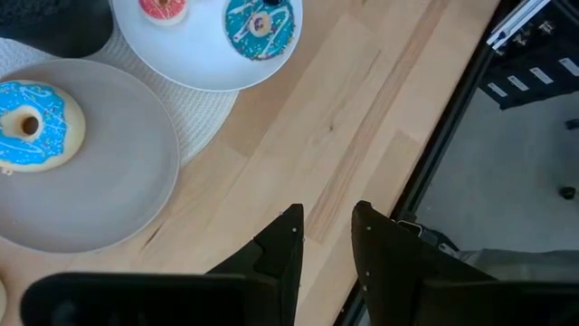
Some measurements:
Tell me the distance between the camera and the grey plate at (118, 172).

approx. 30.1 centimeters

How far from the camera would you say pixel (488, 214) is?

approx. 143.6 centimeters

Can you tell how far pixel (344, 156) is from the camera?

approx. 36.5 centimeters

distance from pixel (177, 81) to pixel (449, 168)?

approx. 139.4 centimeters

